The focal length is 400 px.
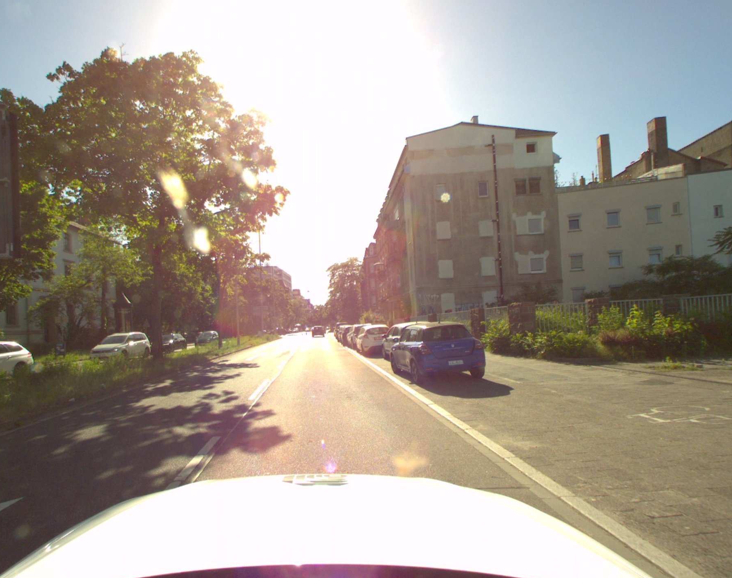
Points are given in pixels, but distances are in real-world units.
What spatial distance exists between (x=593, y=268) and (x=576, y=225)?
7.39m

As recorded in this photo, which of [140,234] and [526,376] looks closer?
[526,376]

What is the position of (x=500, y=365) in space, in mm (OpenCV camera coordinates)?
(3730, 2216, 11853)

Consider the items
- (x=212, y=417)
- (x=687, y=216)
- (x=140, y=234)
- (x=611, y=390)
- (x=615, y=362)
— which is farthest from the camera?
(x=687, y=216)

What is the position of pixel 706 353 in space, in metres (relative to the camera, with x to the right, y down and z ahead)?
(8.96, 1.78, 11.94)

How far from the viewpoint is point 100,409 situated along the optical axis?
6.71 meters

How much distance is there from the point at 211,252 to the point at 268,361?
701 cm

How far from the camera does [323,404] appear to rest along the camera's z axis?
24.1 feet

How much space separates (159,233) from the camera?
13.8 metres

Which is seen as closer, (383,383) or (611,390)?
(611,390)

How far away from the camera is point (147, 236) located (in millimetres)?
13581

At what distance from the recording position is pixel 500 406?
6.97 m

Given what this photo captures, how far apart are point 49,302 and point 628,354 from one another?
44264 mm

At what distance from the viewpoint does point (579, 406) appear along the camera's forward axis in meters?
6.77

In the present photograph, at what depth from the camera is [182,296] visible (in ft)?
171

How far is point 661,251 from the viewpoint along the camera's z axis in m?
39.4

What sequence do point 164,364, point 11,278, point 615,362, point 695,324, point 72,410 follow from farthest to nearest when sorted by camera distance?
point 11,278 > point 164,364 > point 695,324 > point 615,362 > point 72,410

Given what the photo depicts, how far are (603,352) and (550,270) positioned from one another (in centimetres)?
2976

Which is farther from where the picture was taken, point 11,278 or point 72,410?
point 11,278

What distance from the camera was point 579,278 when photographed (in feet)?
130

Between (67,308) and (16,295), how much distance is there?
10603 millimetres

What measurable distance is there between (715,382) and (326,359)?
1236 cm

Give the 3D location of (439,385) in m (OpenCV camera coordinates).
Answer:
(1.63, 2.25, 9.39)
